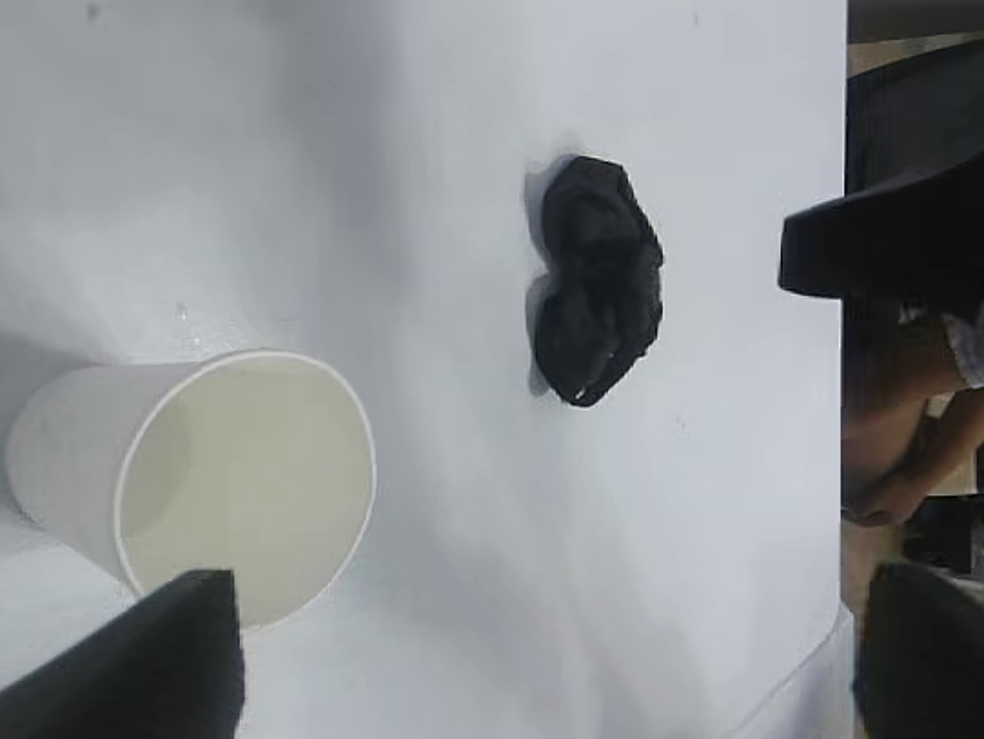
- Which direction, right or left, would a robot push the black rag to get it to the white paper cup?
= left
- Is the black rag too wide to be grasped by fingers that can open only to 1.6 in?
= yes
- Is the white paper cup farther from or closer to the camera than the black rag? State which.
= closer
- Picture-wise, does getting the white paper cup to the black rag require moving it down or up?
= up
